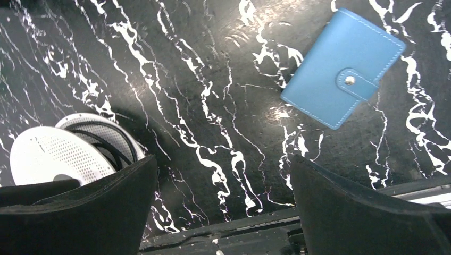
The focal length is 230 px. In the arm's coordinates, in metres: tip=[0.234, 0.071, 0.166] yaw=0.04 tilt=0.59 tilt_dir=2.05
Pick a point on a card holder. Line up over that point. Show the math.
Card holder: pixel (354, 52)
Going straight down, the gripper lands at: (256, 104)
Offset right in the picture ≈ 0.098 m
Offset up in the picture ≈ 0.064 m
Picture right, in the arm's axes = (cos(yaw), sin(yaw)) = (cos(0.04), sin(0.04)) = (0.999, 0.040)
Picture up, in the arm's axes = (-sin(yaw), cos(yaw)) = (-0.040, 0.999)
Move = offset right × picture right + offset up × picture up = 0.098 × (0.999, 0.040) + 0.064 × (-0.040, 0.999) = (0.095, 0.068) m
New position = tip + move = (0.234, 0.071) + (0.095, 0.068) = (0.329, 0.139) m
Length of the move = √(0.095² + 0.068²) = 0.117 m
Lined up to begin with (within 0.02 m)? 0.117 ≥ 0.02, so no
